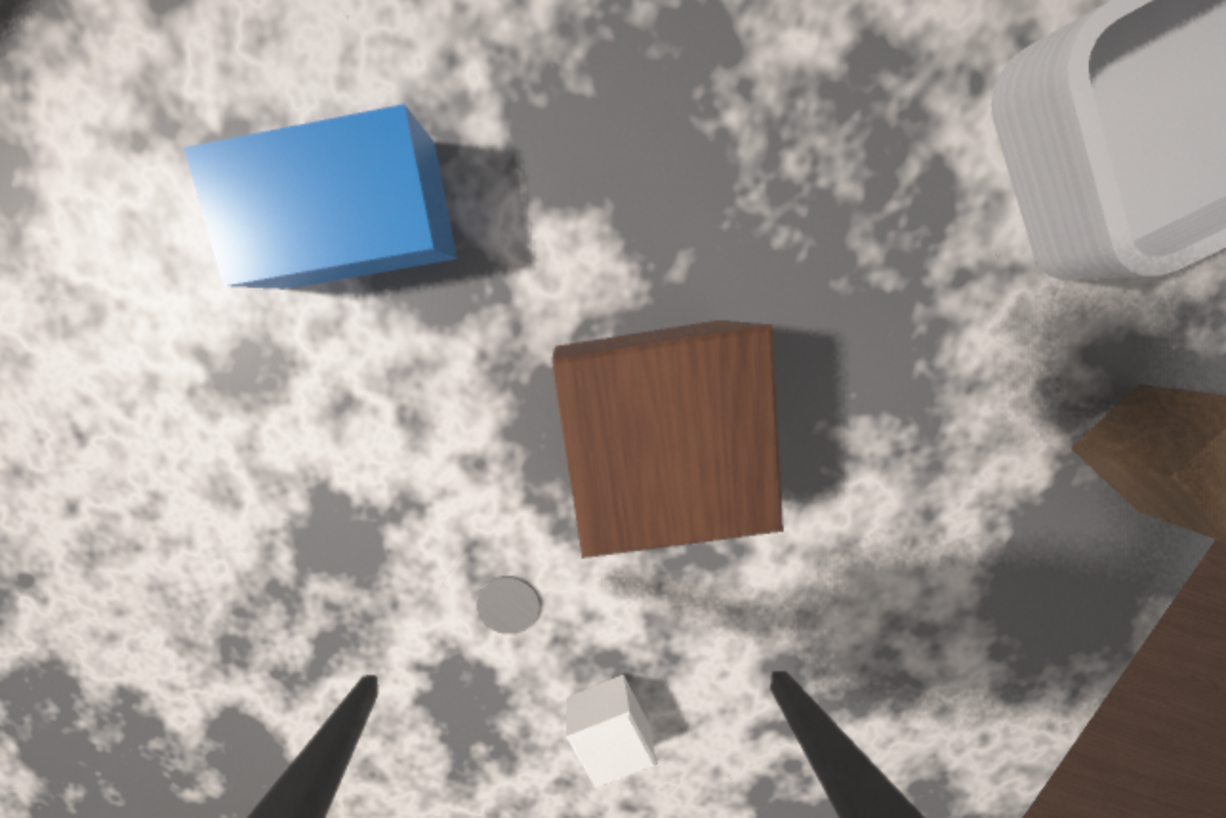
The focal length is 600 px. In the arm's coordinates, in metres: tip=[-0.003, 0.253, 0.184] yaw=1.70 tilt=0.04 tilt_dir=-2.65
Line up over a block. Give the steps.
Block: at (672, 435)
Where the gripper would land: (569, 543)
Offset right in the picture ≈ 0.027 m
Offset up in the picture ≈ 0.055 m
Picture right, in the arm's axes = (cos(yaw), sin(yaw)) = (cos(1.70), sin(1.70)) = (-0.129, 0.992)
Picture up, in the arm's axes = (-sin(yaw), cos(yaw)) = (-0.992, -0.129)
Move = offset right · picture right + offset up · picture up = 0.027 · (-0.129, 0.992) + 0.055 · (-0.992, -0.129) = (-0.058, 0.020) m
Target = tip + move = (-0.003, 0.253) + (-0.058, 0.020) = (-0.061, 0.273) m
Distance to move = √((-0.058)² + 0.020²) = 0.061 m
Already lined up (within 0.02 m)? 0.061 ≥ 0.02, so no
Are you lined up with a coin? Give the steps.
Coin: at (508, 605)
Where the gripper would land: (569, 543)
Offset right in the picture ≈ -0.024 m
Offset up in the picture ≈ -0.025 m
Picture right, in the arm's axes = (cos(yaw), sin(yaw)) = (cos(1.70), sin(1.70)) = (-0.129, 0.992)
Picture up, in the arm's axes = (-sin(yaw), cos(yaw)) = (-0.992, -0.129)
Move = offset right · picture right + offset up · picture up = -0.024 · (-0.129, 0.992) + (-0.025) · (-0.992, -0.129) = (0.028, -0.021) m
Target = tip + move = (-0.003, 0.253) + (0.028, -0.021) = (0.025, 0.232) m
Distance to move = √(0.028² + (-0.021)²) = 0.035 m
Lined up (within 0.02 m)? 0.035 ≥ 0.02, so no
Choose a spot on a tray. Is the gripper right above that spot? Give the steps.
Tray: at (1146, 126)
Where the gripper would land: (569, 543)
Offset right in the picture ≈ 0.182 m
Offset up in the picture ≈ 0.140 m
Picture right, in the arm's axes = (cos(yaw), sin(yaw)) = (cos(1.70), sin(1.70)) = (-0.129, 0.992)
Picture up, in the arm's axes = (-sin(yaw), cos(yaw)) = (-0.992, -0.129)
Move = offset right · picture right + offset up · picture up = 0.182 · (-0.129, 0.992) + 0.140 · (-0.992, -0.129) = (-0.162, 0.162) m
Target = tip + move = (-0.003, 0.253) + (-0.162, 0.162) = (-0.165, 0.415) m
Distance to move = √((-0.162)² + 0.162²) = 0.229 m
Lined up (within 0.02 m)? 0.229 ≥ 0.02, so no
